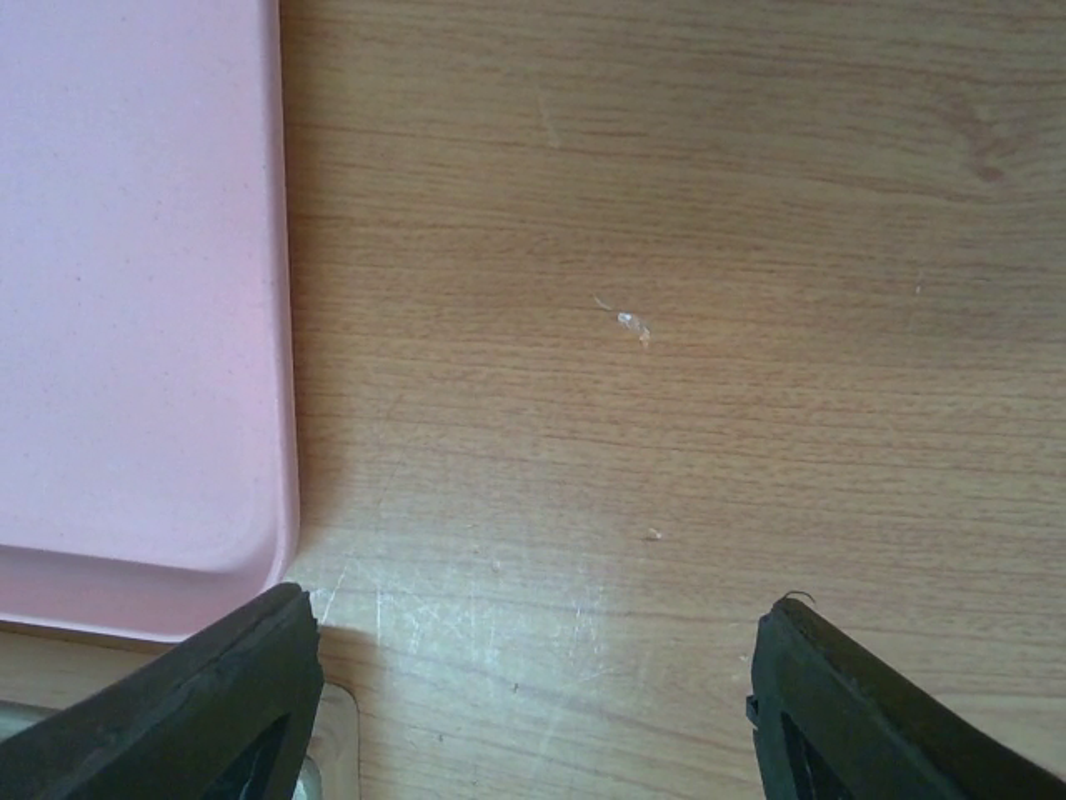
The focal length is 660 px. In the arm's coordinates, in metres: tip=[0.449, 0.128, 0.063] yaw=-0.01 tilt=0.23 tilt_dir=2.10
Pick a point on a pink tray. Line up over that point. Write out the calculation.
Pink tray: pixel (150, 459)
Where the gripper would land: (569, 497)
Error right in the picture ≈ -0.098 m
Error up in the picture ≈ 0.006 m
Picture right, in the arm's axes = (cos(yaw), sin(yaw)) = (cos(-0.01), sin(-0.01)) = (1.000, -0.010)
Picture up, in the arm's axes = (-sin(yaw), cos(yaw)) = (0.010, 1.000)
Move = error right × picture right + error up × picture up = -0.098 × (1.000, -0.010) + 0.006 × (0.010, 1.000) = (-0.098, 0.007) m
Target = tip + move = (0.449, 0.128) + (-0.098, 0.007) = (0.351, 0.135) m
Distance to move = √((-0.098)² + 0.007²) = 0.098 m
Already lined up (within 0.02 m)? 0.098 ≥ 0.02, so no
